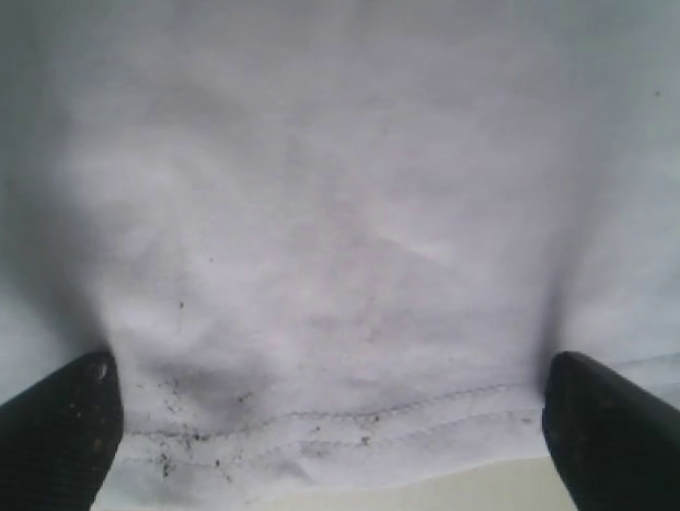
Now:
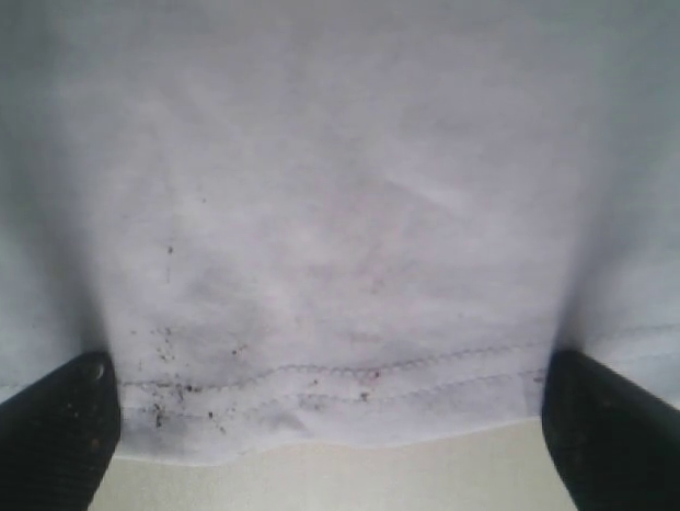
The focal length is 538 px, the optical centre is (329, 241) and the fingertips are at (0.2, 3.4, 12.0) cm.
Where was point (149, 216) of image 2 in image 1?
[160, 274]
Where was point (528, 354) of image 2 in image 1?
[514, 393]
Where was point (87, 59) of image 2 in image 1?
[100, 135]
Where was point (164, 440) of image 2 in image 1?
[171, 489]
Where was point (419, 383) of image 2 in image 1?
[416, 425]
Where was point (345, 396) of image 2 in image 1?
[346, 441]
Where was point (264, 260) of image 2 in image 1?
[268, 313]
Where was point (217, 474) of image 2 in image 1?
out of view
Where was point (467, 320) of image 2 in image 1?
[457, 363]
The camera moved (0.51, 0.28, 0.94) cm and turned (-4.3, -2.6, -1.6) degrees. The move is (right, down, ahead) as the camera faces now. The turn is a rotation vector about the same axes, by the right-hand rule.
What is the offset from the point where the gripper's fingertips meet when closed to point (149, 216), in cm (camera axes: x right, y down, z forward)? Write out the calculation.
Match in image 1: (160, 274)
Lens distortion: small
With the camera's turn undone = (160, 274) rotated by (4.3, 2.6, 1.6) degrees = (186, 229)
Parallax in x = 186 - 149 = 37 px
Pixels from centre = 186 - 329 = -143 px
Depth = (focal length * move right - pixels from centre * move ahead) / parallax = (538 * 0.51 - (-143) * 0.94) / 37 = (274.38 - (-134.42)) / 37 = 408.8 / 37 = 11.0 cm
Right of the camera = (x - centre x) * depth / focal length = (149 - 329) * 11.0 / 538 = -3.7 cm
Down from the camera = (y - centre y) * depth / focal length = (216 - 241) * 11.0 / 538 = -0.5 cm
From the fingertips = (right, down, depth) - fingertips = (-3.7, -0.5, 11.0) - (0.2, 3.4, 12.0) = (-3.9, -3.9, -1.0) cm
Between the fingers? no
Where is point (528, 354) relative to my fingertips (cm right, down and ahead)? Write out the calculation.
Match in image 1: (514, 393)
Lens distortion: small
With the camera's turn undone = (514, 393) rotated by (4.3, 2.6, 1.6) degrees = (534, 358)
Parallax in x = 534 - 528 = 6 px, too small to triangulate
Depth by eye ~ 11.9 cm
Right of the camera = (x - centre x) * depth / focal length = (528 - 329) * 11.9 / 538 = 4.4 cm
Down from the camera = (y - centre y) * depth / focal length = (354 - 241) * 11.9 / 538 = 2.5 cm
From the fingertips = (right, down, depth) - fingertips = (4.4, 2.5, 11.9) - (0.2, 3.4, 12.0) = (4.2, -0.9, -0.1) cm
Between the fingers? maybe
